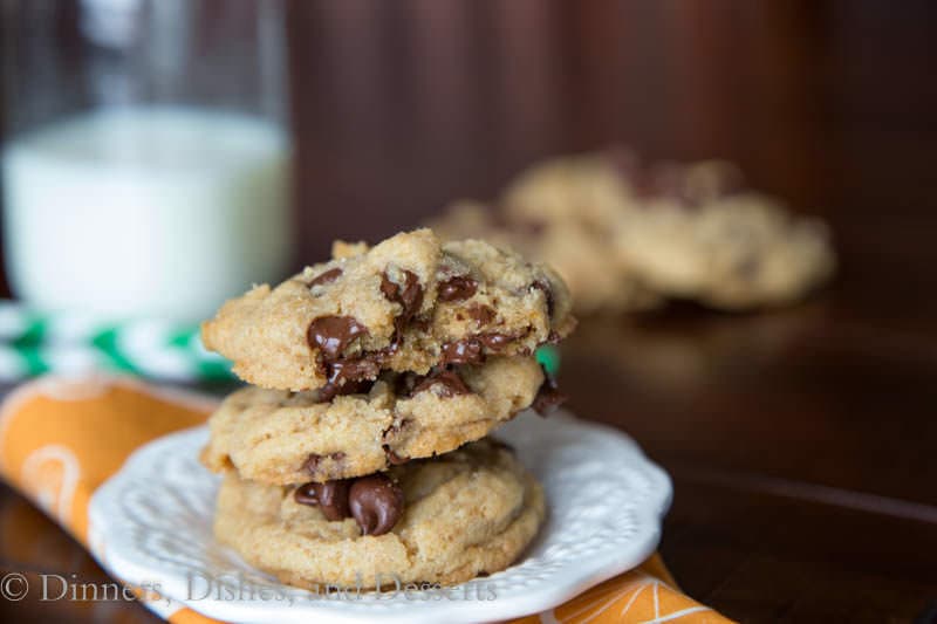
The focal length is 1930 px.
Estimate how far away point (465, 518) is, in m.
0.366
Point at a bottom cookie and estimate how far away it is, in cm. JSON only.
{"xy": [421, 543], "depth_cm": 36.1}
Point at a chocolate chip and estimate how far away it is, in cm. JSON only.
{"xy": [474, 348], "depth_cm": 35.4}
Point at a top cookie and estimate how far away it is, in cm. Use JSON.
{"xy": [391, 314], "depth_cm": 34.7}
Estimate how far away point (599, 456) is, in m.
0.404
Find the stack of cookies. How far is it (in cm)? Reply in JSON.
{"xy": [384, 412], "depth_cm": 35.3}
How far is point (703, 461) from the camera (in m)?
0.477
